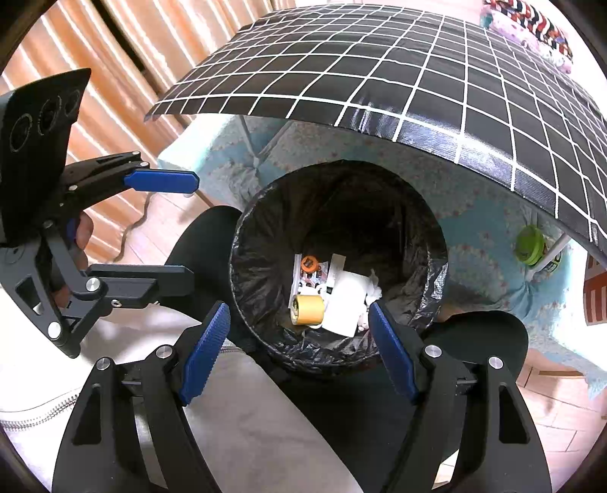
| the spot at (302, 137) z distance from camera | 20.2 inches |
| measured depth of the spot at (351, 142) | 18.3 inches |
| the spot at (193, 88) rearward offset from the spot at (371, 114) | 4.0 inches |
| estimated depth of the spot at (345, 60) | 7.2 inches |
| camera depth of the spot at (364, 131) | 5.8 inches |
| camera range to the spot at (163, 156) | 26.9 inches |
